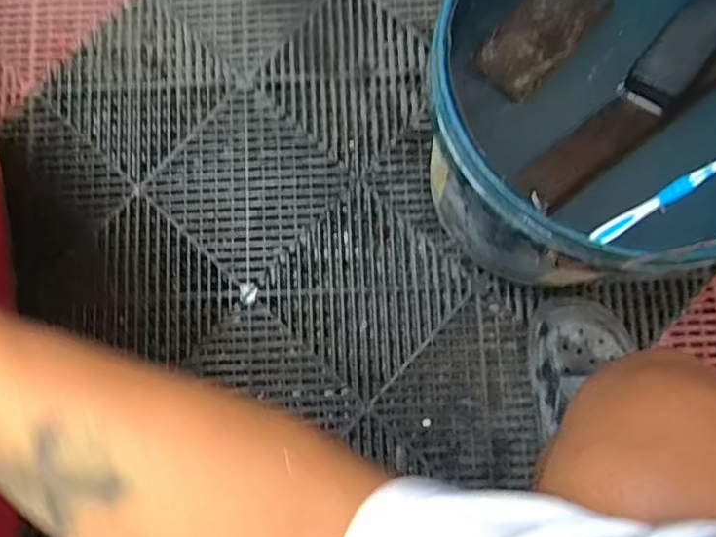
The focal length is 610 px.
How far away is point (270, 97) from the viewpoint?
0.81 metres

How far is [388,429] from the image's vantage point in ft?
2.40

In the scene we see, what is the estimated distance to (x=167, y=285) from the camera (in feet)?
2.50

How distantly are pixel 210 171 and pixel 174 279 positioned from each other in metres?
0.15

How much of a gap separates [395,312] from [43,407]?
1.723 ft

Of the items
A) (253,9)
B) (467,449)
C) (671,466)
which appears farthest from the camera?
(253,9)

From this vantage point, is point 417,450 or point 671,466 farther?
point 417,450

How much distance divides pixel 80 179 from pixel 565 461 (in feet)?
2.33

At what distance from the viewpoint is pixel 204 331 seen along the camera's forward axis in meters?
0.75

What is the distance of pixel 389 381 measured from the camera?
2.443 feet

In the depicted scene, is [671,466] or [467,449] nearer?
[671,466]

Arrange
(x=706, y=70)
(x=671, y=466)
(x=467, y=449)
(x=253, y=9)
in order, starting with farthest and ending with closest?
1. (x=253, y=9)
2. (x=467, y=449)
3. (x=706, y=70)
4. (x=671, y=466)

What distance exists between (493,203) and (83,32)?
2.185 ft

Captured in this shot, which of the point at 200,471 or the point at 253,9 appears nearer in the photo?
the point at 200,471

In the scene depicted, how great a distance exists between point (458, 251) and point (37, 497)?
569 mm

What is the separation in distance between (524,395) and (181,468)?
1.799 ft

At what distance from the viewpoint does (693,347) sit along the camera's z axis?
0.75m

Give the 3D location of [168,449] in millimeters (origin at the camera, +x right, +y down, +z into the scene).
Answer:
(-83, 79, 267)

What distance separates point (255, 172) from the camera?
2.593 feet

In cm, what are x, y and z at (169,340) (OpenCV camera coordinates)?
(-23.2, 8.8, 74.8)

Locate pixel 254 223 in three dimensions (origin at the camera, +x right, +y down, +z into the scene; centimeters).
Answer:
(-13.2, -5.7, 77.9)

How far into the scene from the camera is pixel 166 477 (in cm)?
26.5

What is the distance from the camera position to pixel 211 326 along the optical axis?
0.75m
